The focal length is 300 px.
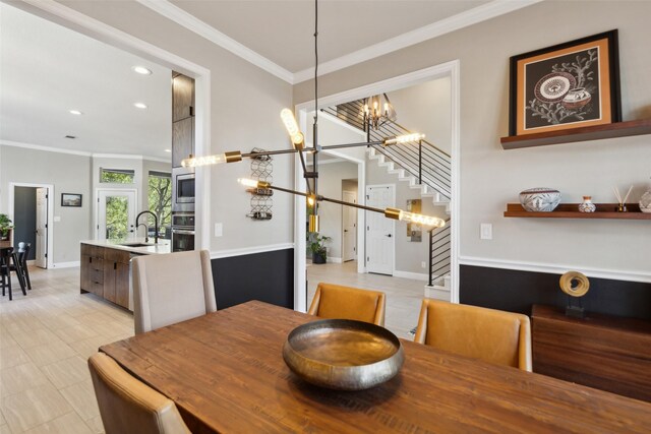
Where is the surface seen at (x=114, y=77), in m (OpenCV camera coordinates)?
(-2.55, -1.68, 3.60)

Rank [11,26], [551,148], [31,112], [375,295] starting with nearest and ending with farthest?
[375,295] < [551,148] < [11,26] < [31,112]

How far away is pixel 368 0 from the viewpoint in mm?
2215

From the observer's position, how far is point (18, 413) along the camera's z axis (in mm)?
2035

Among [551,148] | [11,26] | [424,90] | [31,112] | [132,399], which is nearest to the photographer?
[132,399]

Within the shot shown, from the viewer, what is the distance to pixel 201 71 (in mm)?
2553

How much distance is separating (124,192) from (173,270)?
26.0 feet

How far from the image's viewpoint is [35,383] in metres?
2.37

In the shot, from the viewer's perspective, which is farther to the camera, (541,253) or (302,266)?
(302,266)

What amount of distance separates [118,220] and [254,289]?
715 cm

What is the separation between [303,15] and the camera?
2.36 meters

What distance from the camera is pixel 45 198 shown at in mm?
7137

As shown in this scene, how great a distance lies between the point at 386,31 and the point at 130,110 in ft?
13.8

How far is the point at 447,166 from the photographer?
6098 millimetres

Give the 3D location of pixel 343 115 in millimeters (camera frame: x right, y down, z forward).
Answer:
(389, -2223, 6531)

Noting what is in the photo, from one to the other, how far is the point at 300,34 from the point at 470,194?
199 centimetres

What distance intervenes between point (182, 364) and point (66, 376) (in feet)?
7.31

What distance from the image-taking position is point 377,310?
5.55 ft

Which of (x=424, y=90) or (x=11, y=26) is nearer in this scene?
(x=11, y=26)

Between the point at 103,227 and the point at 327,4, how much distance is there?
8346 mm

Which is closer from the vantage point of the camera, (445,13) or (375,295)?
(375,295)

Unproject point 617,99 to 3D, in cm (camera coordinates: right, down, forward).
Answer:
(180, -73, 184)

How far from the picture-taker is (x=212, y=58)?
2.64 meters
